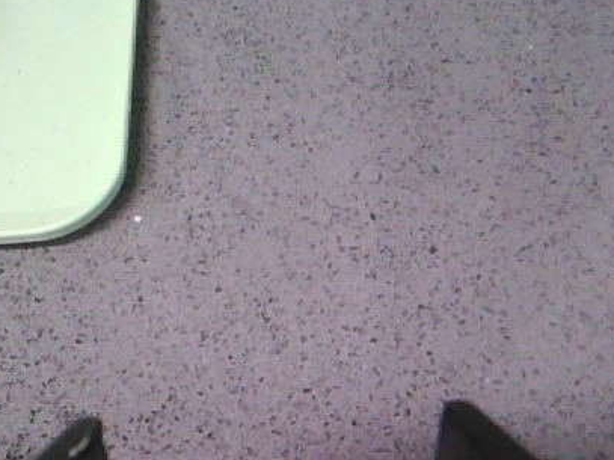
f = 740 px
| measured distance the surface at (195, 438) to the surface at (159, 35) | 19 centimetres. |
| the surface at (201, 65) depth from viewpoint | 34 centimetres. |
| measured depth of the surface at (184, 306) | 28 centimetres. |
